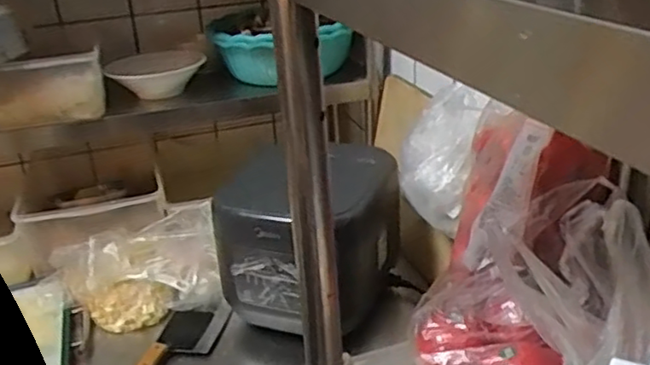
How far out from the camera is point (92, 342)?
3.462 ft

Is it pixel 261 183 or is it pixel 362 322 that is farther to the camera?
pixel 261 183

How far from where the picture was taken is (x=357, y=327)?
0.990 m

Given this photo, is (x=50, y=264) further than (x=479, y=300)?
Yes

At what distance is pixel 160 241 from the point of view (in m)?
1.153

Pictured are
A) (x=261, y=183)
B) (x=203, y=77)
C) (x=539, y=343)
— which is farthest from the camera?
(x=203, y=77)

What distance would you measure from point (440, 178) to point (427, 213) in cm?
6.1

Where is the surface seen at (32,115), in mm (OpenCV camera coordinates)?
(-512, -117, 1133)

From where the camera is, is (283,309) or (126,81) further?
(126,81)

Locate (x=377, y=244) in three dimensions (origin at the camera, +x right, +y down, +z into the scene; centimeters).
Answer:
(7.9, 9.4, 97.9)

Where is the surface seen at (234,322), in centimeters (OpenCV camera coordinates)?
(-15.3, 23.6, 108.7)

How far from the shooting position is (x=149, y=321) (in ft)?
3.540

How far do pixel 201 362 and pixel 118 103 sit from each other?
1.711 feet

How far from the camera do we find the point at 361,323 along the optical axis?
99.8 cm

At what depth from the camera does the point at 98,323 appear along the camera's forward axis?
108.1 cm

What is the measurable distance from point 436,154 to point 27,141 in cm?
75.2

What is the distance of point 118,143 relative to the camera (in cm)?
147.8

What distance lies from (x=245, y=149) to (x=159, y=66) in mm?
355

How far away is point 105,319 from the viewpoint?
1079mm

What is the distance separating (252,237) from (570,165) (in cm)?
45.9

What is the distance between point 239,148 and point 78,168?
37.6 cm

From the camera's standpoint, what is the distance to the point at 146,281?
1101mm

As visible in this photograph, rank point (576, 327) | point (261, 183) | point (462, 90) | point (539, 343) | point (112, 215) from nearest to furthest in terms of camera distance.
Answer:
point (576, 327) → point (539, 343) → point (462, 90) → point (261, 183) → point (112, 215)
